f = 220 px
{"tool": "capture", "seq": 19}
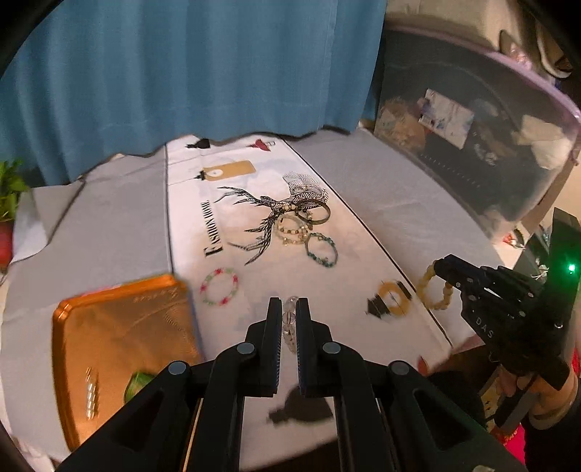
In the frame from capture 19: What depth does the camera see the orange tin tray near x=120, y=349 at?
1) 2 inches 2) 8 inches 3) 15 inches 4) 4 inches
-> 2
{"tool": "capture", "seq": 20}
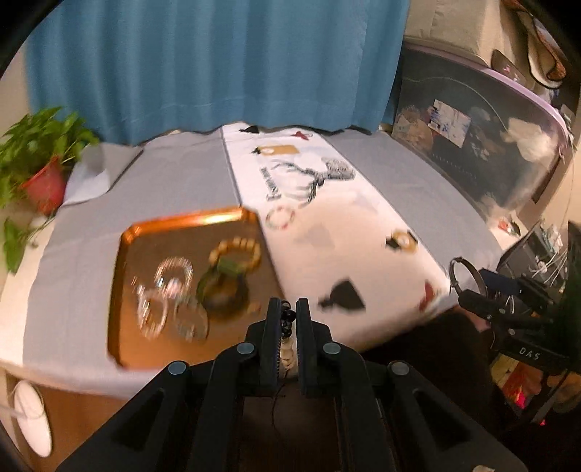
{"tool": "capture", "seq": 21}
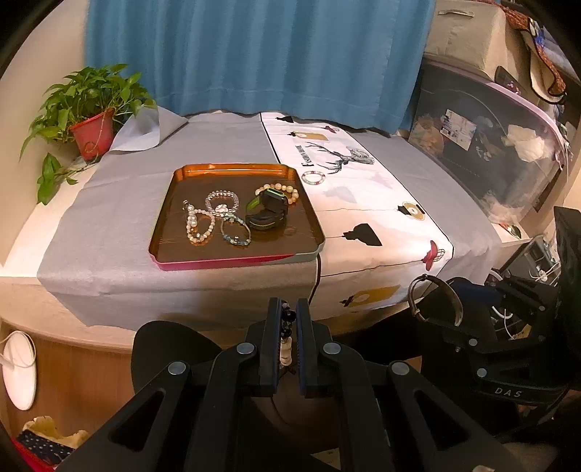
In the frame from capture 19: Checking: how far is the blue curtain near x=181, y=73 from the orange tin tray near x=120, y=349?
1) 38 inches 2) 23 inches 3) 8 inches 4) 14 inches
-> 2
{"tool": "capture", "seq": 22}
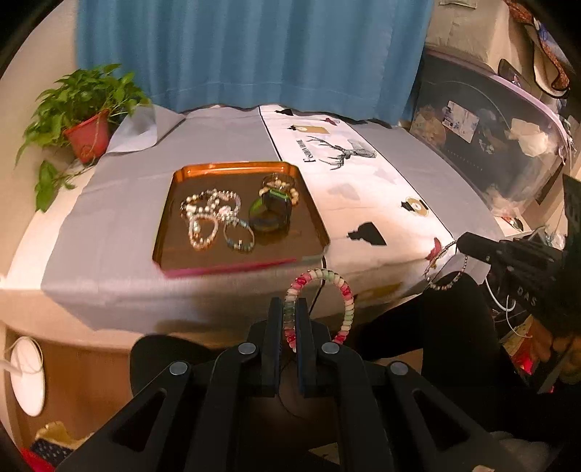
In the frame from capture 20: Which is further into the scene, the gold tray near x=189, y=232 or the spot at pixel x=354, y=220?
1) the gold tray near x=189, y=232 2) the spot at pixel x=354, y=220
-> 2
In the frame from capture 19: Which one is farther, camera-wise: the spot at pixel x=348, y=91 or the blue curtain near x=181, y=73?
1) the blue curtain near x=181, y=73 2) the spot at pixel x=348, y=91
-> 2
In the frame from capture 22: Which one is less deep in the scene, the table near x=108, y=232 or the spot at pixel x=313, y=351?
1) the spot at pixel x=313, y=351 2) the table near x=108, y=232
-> 1
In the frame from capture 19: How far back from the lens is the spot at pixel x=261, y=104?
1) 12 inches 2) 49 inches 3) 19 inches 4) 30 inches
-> 3
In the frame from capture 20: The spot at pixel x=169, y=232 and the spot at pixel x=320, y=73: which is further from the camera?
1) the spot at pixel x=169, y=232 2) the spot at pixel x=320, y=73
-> 2
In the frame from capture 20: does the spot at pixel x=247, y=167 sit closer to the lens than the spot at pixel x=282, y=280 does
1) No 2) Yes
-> 1
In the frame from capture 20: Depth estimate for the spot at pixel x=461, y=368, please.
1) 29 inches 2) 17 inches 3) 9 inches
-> 3
